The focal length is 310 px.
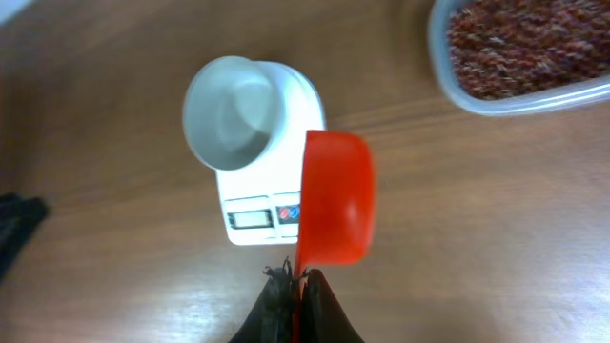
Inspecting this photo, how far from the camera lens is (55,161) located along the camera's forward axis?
0.596 meters

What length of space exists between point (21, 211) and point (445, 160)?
1.224 feet

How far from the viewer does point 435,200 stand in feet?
1.067

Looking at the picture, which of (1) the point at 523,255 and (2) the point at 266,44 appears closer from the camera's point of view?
(1) the point at 523,255

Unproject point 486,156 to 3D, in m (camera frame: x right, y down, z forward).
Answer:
(0.182, -0.014, 0.305)

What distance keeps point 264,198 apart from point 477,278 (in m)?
0.248

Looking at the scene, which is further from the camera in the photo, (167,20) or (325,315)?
(167,20)

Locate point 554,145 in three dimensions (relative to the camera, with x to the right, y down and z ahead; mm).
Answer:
(232, -23, 282)

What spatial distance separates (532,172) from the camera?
0.951 feet

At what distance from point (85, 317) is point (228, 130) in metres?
0.498

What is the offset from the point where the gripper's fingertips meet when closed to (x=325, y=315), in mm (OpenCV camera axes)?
(5, -5, -31)

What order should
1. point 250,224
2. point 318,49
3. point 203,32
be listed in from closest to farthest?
point 318,49, point 250,224, point 203,32

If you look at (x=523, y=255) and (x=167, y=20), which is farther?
(x=167, y=20)

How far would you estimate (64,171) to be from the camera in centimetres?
58.6

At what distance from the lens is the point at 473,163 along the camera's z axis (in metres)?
0.309

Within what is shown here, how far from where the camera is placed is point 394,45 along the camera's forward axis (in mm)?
337

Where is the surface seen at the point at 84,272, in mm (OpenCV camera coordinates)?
(-406, 189, 571)

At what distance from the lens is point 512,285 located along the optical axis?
0.300 metres

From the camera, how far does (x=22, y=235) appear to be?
9.16 inches

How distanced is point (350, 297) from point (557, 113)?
0.283 m

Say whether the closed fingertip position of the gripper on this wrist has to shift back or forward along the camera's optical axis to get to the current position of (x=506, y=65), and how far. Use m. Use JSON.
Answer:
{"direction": "forward", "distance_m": 0.157}

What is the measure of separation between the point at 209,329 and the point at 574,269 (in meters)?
0.449

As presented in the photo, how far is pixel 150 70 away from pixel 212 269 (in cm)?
32.3

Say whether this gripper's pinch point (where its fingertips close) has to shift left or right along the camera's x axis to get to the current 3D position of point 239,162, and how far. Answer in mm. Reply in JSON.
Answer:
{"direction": "left", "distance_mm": 70}

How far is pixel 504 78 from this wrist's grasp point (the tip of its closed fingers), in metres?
0.257

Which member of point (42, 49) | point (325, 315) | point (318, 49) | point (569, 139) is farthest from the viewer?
point (42, 49)

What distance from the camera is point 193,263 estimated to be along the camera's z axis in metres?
0.464
